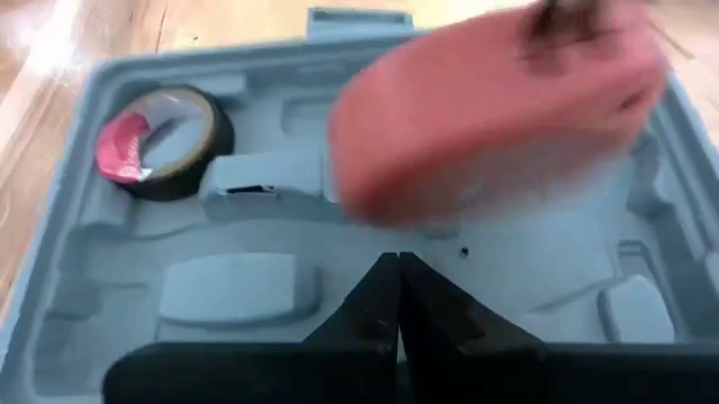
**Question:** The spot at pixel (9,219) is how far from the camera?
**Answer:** 13.7 centimeters.

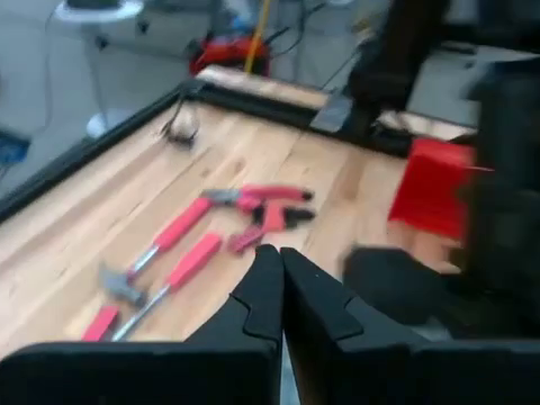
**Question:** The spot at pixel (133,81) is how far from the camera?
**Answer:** 261.4 centimeters.

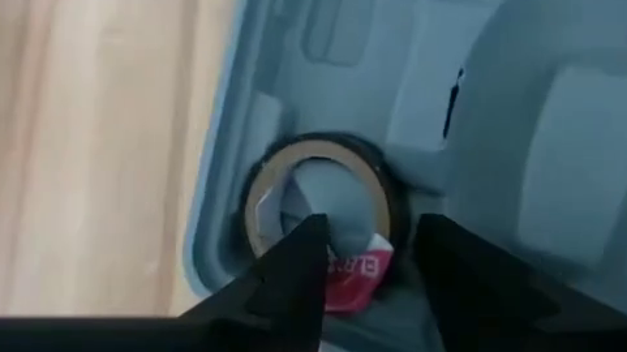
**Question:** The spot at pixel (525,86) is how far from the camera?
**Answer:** 9.7 centimeters.

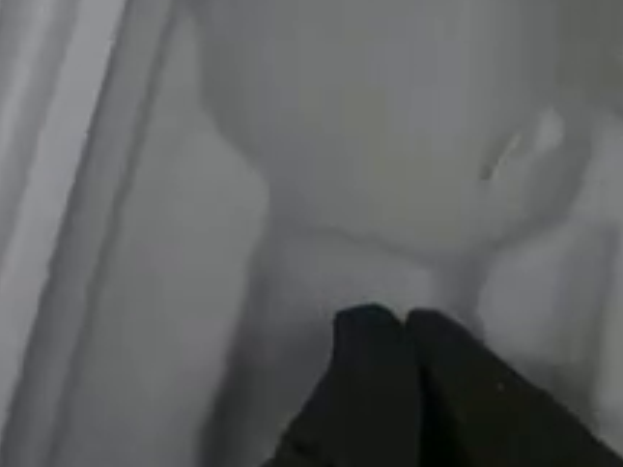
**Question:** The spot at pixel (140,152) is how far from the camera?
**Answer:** 12.1 centimeters.

